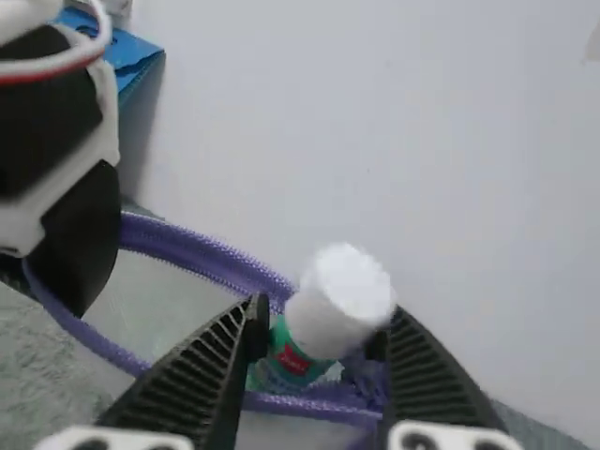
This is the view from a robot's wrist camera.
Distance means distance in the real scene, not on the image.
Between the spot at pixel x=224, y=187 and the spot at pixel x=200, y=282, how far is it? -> 14.3 centimetres
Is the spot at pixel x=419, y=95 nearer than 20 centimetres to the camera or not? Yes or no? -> No
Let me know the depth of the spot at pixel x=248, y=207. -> 52.8 centimetres
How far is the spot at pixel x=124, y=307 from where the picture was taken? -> 37.5 centimetres
